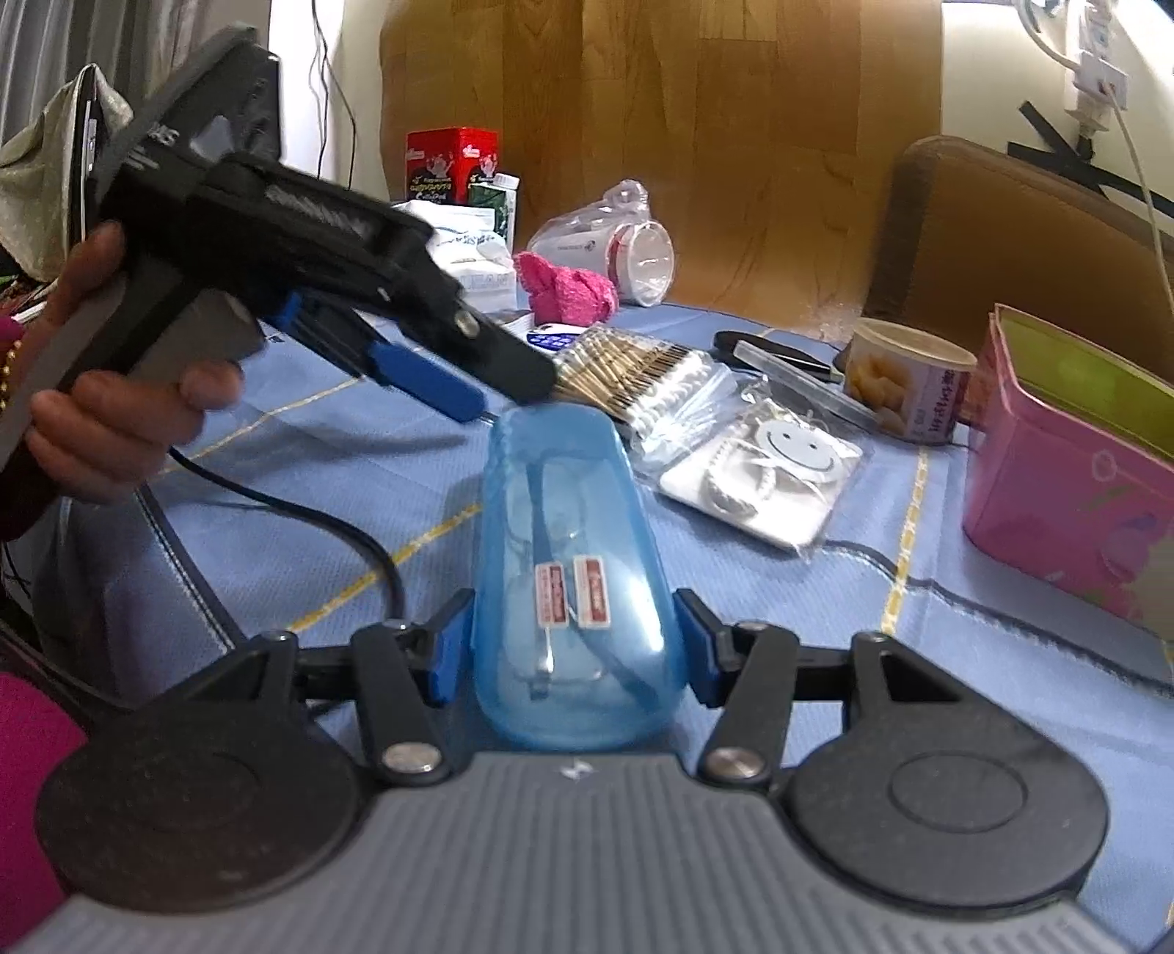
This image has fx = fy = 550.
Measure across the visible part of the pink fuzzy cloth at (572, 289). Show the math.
Real size ≈ 7.1 cm
Edges: (523, 287), (616, 292)
Size in pixels = √((616 − 523)² + (292 − 287)²) = 93 px
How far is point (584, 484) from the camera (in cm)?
15.2
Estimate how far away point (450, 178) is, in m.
0.553
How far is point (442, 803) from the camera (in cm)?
5.1
